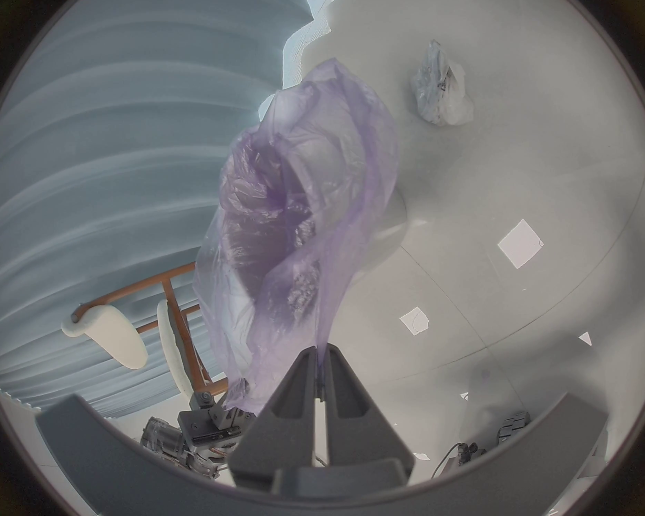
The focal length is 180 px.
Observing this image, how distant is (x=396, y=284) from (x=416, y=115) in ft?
1.010

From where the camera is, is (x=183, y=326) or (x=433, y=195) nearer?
(x=433, y=195)

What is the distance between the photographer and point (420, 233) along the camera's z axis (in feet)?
0.915

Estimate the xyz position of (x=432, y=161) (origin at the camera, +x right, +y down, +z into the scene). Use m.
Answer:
(0.171, -0.151, 0.230)

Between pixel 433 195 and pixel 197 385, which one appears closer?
pixel 433 195

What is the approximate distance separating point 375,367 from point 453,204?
45.1 cm

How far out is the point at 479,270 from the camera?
221 mm

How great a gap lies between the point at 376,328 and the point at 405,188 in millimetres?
318

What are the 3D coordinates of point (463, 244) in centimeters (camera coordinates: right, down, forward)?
(21.9, -2.1, 23.2)

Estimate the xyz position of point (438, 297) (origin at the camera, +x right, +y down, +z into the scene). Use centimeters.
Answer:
(20.9, 7.1, 28.2)

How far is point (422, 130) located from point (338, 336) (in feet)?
1.794

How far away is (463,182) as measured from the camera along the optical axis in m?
0.207

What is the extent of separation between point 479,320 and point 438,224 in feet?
0.599

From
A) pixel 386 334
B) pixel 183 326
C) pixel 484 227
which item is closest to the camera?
pixel 484 227

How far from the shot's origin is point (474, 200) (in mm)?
203

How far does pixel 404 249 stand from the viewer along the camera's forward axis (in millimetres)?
308

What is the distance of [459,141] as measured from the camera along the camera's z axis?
0.190 meters

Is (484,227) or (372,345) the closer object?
(484,227)

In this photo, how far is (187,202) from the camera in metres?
0.447

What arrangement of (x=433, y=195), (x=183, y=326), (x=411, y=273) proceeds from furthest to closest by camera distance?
(x=183, y=326)
(x=411, y=273)
(x=433, y=195)

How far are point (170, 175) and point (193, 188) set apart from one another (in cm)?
7.9

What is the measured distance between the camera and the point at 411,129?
234 mm

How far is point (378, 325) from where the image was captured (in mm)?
399
